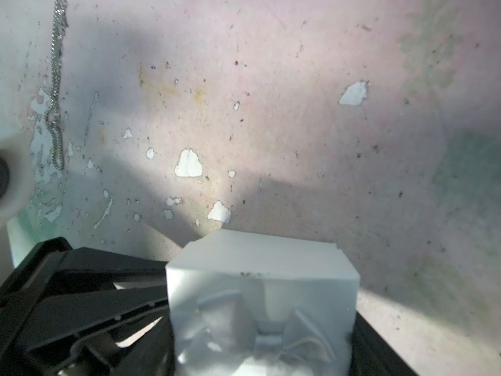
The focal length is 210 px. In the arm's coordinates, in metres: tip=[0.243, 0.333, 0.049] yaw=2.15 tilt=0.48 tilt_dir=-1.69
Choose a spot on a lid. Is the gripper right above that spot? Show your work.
Lid: at (263, 309)
Where the gripper would land: (255, 315)
Offset right in the image ≈ 0.010 m
Offset up in the image ≈ 0.016 m
Image right, in the arm's axes = (cos(yaw), sin(yaw)) = (cos(2.15), sin(2.15)) = (-0.547, 0.837)
Image up, in the arm's axes = (-sin(yaw), cos(yaw)) = (-0.837, -0.547)
Move = offset right * image right + offset up * image up = 0.010 * (-0.547, 0.837) + 0.016 * (-0.837, -0.547) = (-0.019, 0.000) m
New position = tip + move = (0.243, 0.333) + (-0.019, 0.000) = (0.224, 0.333) m
Distance to move = sqrt((-0.019)^2 + 0.000^2) = 0.019 m
Lined up (within 0.02 m)? 0.019 < 0.02, so yes
